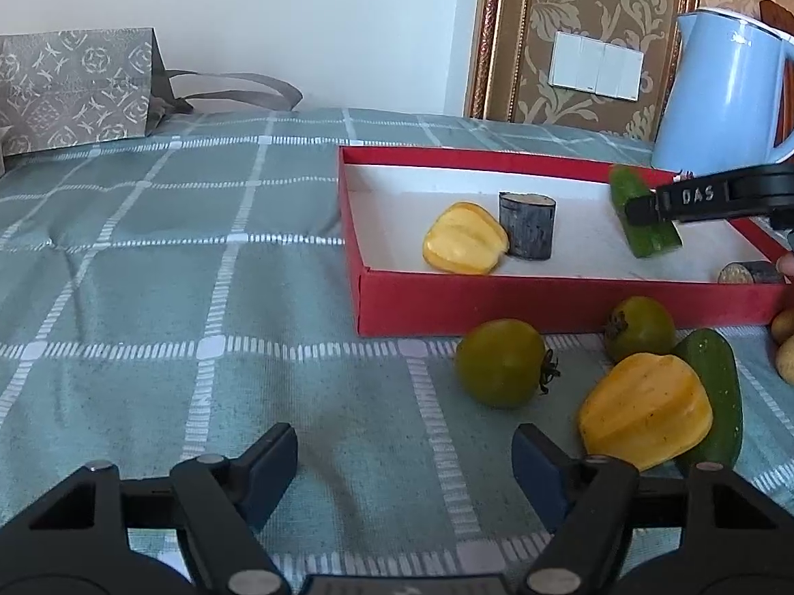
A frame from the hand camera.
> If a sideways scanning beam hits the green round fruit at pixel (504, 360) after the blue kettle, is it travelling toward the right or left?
left
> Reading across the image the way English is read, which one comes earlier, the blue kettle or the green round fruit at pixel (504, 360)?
the green round fruit
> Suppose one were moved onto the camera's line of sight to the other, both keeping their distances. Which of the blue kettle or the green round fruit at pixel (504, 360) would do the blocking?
the green round fruit
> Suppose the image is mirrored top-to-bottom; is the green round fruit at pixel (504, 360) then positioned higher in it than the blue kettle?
yes
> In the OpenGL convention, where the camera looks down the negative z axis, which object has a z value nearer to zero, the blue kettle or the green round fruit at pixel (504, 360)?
the green round fruit
